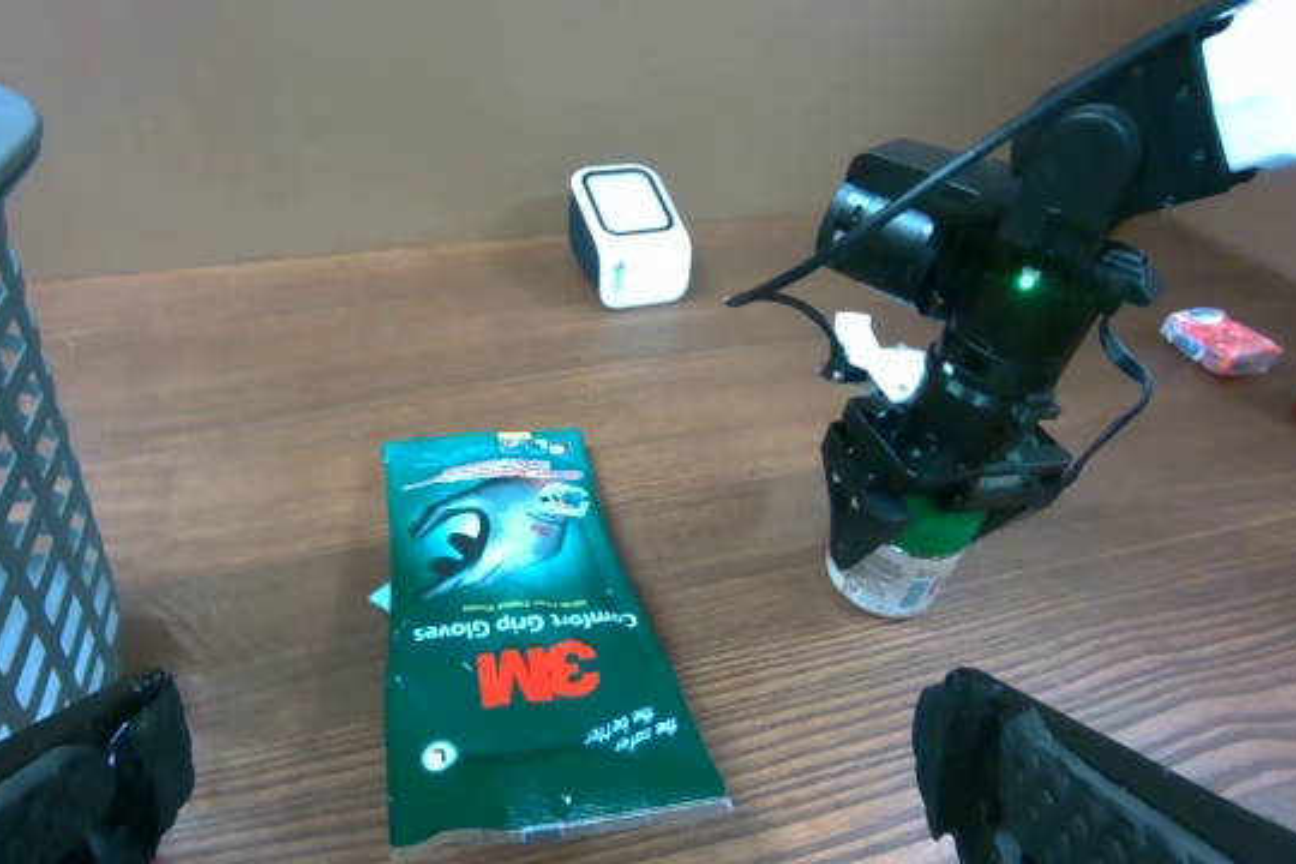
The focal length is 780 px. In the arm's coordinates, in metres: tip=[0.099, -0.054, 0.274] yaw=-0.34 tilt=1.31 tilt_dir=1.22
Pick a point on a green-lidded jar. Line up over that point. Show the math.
Green-lidded jar: pixel (894, 579)
Spot straight below the gripper: below the picture
Error right in the picture ≈ 0.200 m
Error up in the picture ≈ 0.228 m
Picture right, in the arm's axes = (cos(yaw), sin(yaw)) = (cos(-0.34), sin(-0.34)) = (0.943, -0.333)
Picture up, in the arm's axes = (-sin(yaw), cos(yaw)) = (0.333, 0.943)
Move = error right × picture right + error up × picture up = 0.200 × (0.943, -0.333) + 0.228 × (0.333, 0.943) = (0.265, 0.148) m
Target = tip + move = (0.099, -0.054) + (0.265, 0.148) = (0.364, 0.094) m
Length of the move = √(0.265² + 0.148²) = 0.304 m
Already lined up (within 0.02 m)? 0.304 ≥ 0.02, so no
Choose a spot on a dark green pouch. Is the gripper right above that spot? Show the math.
Dark green pouch: pixel (543, 735)
Spot straight below the gripper: below the picture
Error right in the picture ≈ 0.004 m
Error up in the picture ≈ 0.119 m
Picture right, in the arm's axes = (cos(yaw), sin(yaw)) = (cos(-0.34), sin(-0.34)) = (0.943, -0.333)
Picture up, in the arm's axes = (-sin(yaw), cos(yaw)) = (0.333, 0.943)
Move = error right × picture right + error up × picture up = 0.004 × (0.943, -0.333) + 0.119 × (0.333, 0.943) = (0.043, 0.111) m
Target = tip + move = (0.099, -0.054) + (0.043, 0.111) = (0.142, 0.057) m
Length of the move = √(0.043² + 0.111²) = 0.119 m
Lined up (within 0.02 m)? 0.119 ≥ 0.02, so no
